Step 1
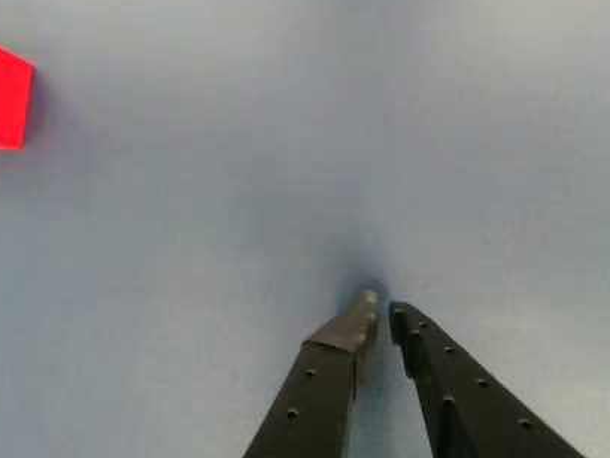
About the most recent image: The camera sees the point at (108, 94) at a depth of 15 cm.
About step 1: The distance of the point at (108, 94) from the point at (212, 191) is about 6 cm.
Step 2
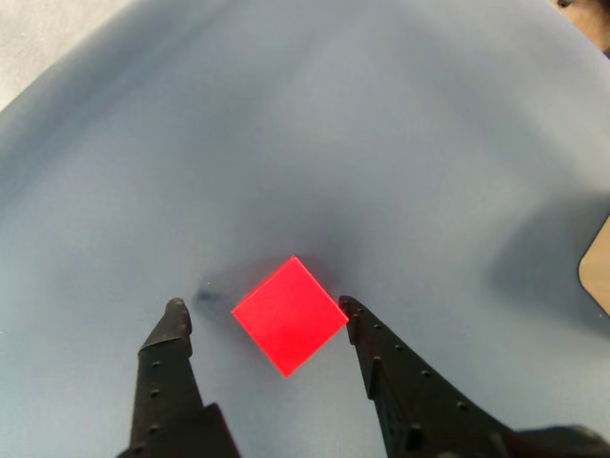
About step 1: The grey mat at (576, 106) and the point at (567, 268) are 6 cm apart.
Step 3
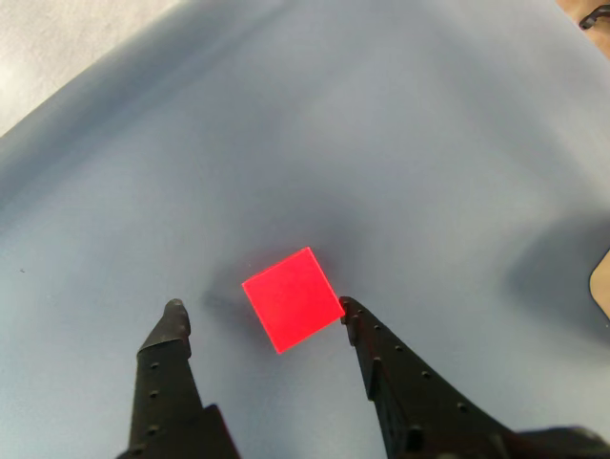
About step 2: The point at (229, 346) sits 13 cm from the camera.
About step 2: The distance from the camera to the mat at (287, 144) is 13 cm.
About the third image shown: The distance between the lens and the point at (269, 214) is 14 cm.
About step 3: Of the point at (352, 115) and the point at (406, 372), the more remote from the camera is the point at (352, 115).
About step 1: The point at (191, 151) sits 14 cm from the camera.
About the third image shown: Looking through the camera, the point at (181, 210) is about 14 cm away.
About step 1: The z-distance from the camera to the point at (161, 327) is 15 cm.
